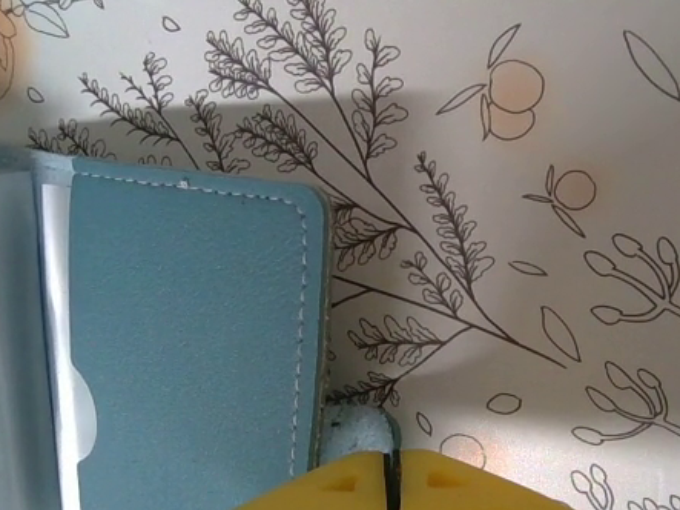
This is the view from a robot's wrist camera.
I'd like the distance from the camera to the point at (x=607, y=306). Report lengths in m. Number only. -> 0.101
What distance is the point at (x=140, y=507) from the camera at? Report lengths in m. Number only. -> 0.117
Now find how far the point at (x=396, y=294) is from the point at (x=568, y=466). Report lengths in m. Number only. -> 0.045
At what distance from the camera does the point at (x=373, y=269) appear? Report lengths in m. Number only. -> 0.115
How far is the point at (x=436, y=314) to the point at (x=607, y=306)? Report lengths in m. Number only. -> 0.030
Depth estimate for the point at (x=436, y=314), please. Report lengths in m. Number only. -> 0.112
Can you tell how far the point at (x=396, y=294) is from the camera? Report lengths in m. Number only. -> 0.114
